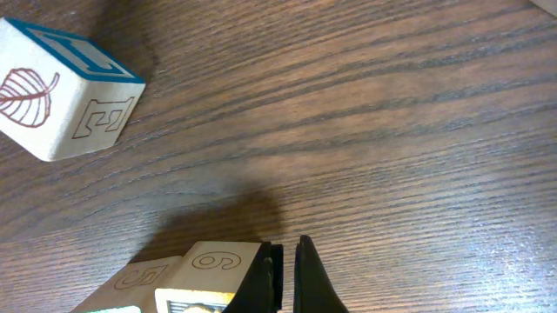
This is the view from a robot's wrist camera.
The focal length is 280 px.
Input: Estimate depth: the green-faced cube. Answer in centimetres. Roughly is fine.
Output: Looks like 10 cm.
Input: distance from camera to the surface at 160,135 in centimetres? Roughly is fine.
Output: It's roughly 11 cm from the lens.
